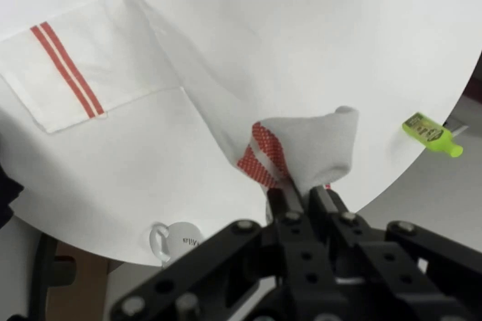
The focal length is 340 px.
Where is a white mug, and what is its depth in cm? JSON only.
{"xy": [180, 239], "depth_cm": 65.6}
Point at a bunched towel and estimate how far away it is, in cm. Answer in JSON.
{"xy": [321, 141], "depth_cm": 16.7}
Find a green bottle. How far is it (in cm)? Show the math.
Pixel: (431, 132)
Endpoints: (407, 119), (460, 154)
Size in pixels = sqrt((460 - 407)^2 + (154 - 119)^2) = 64 px
True size: about 11.6 cm
Depth = focal length * true size / size in pixels = 340 * 11.6 / 64 = 61.6 cm
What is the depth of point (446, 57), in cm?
58.5
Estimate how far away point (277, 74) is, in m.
0.54
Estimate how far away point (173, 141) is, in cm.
57.6
